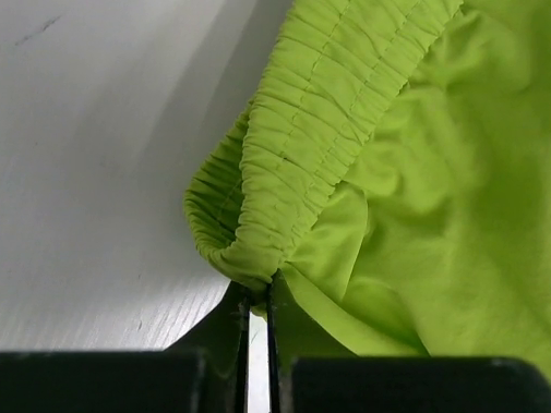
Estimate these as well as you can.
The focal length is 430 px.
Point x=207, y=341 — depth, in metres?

Roughly 0.082 m.

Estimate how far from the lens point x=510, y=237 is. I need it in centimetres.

Roughly 18.3 cm.

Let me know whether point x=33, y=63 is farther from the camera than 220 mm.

No.

